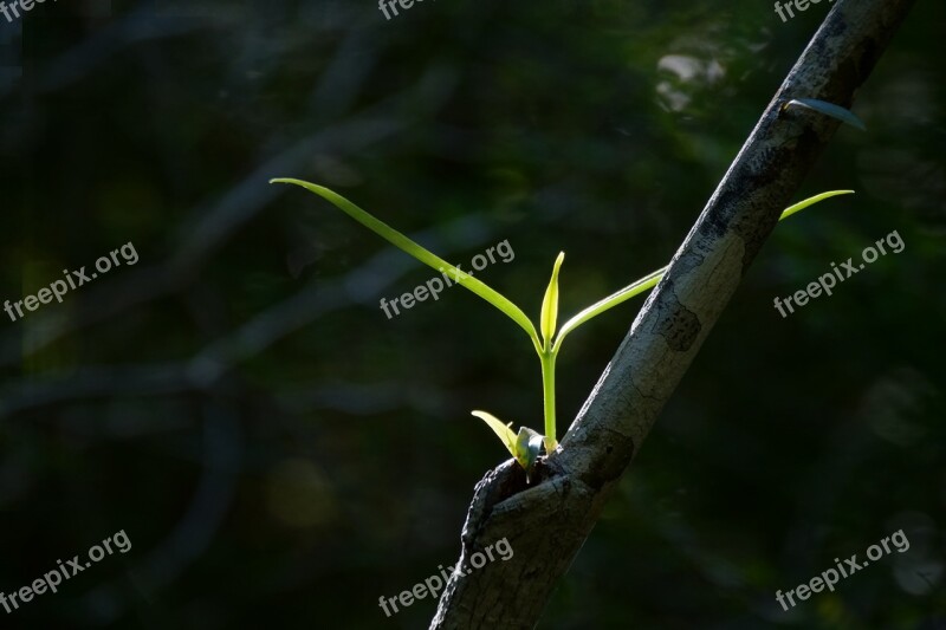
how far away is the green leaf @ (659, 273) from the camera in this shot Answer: about 38.9 cm
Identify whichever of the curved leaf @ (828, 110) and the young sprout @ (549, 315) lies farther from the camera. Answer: the young sprout
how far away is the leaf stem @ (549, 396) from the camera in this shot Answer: about 37.3 cm
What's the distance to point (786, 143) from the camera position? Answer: about 35.8 cm
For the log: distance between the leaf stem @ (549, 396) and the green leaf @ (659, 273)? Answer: about 4.6 cm
